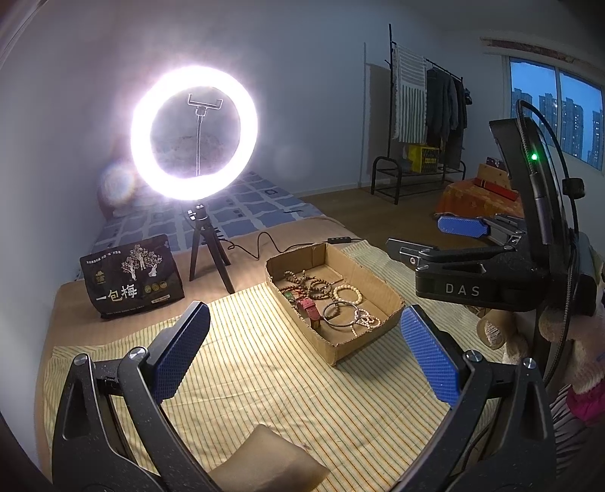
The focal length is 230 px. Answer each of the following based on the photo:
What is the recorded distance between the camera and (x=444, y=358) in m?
0.064

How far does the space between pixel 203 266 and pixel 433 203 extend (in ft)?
6.855

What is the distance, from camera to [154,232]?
78.3 centimetres

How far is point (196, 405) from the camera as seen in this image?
255 millimetres

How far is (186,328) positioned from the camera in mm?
80

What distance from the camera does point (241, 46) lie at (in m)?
1.243

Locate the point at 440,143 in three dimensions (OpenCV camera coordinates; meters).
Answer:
(1.502, -1.042, 2.081)

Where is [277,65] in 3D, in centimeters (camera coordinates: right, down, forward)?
(-20.2, -135.3, 144.5)

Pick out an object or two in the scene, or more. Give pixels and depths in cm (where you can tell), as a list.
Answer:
- red watch strap (307, 306): 38.0 cm
- striped yellow cloth (265, 379): 31.3 cm
- shallow cardboard box (363, 340): 33.3 cm
- cream bead bracelet (348, 293)
- metal bangle (340, 313)
- ring light (194, 132)

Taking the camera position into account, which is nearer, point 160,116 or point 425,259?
point 425,259

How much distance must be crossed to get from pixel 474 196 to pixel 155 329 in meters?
1.826

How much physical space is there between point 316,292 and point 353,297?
0.262ft

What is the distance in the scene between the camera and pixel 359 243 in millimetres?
669

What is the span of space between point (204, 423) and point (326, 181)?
83.05 inches

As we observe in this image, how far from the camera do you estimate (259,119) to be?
1606 millimetres

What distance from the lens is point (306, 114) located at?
5.781 ft

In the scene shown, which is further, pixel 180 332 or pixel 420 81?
pixel 420 81

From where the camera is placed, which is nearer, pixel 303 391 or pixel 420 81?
pixel 303 391
